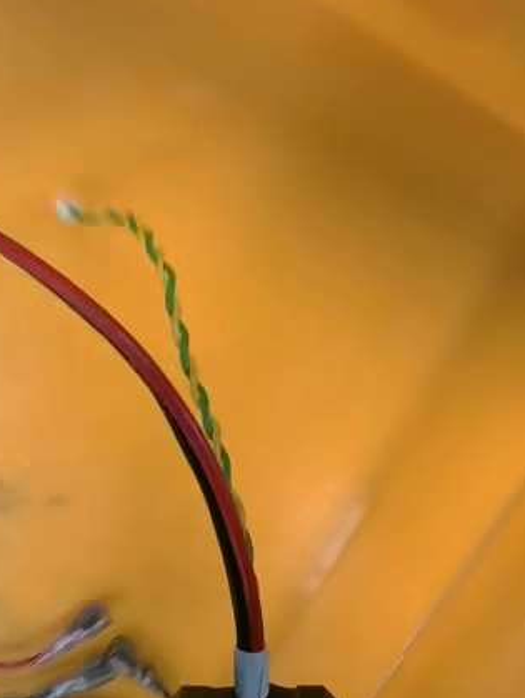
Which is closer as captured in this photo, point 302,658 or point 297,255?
point 297,255

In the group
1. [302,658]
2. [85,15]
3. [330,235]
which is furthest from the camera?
[302,658]

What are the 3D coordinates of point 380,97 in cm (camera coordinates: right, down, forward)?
(2.5, -5.3, 14.2)

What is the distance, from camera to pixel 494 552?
0.599 ft

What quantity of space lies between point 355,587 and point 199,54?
14.1cm

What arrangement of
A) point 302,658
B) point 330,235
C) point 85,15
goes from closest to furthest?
point 85,15, point 330,235, point 302,658

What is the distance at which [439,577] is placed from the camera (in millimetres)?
186

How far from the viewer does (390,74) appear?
141 millimetres

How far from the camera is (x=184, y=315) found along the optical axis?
15.0cm

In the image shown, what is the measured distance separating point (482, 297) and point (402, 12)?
6.5 centimetres

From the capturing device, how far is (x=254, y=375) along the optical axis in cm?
15.7

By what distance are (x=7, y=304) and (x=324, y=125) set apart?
0.257 feet

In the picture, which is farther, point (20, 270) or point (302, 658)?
point (302, 658)

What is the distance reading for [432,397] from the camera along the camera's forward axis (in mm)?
166

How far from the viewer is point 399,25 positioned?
0.14 metres

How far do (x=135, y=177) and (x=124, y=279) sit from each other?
0.02 m

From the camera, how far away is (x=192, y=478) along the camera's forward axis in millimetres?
164

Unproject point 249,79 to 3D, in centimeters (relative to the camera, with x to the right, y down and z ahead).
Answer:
(-0.3, -5.5, 13.7)

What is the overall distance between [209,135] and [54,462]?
0.274ft

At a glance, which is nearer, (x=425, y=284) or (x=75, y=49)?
(x=75, y=49)

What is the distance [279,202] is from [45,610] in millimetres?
121

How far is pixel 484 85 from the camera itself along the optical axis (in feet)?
0.47

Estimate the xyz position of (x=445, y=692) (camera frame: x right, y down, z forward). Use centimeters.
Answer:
(5.2, 9.7, 17.9)
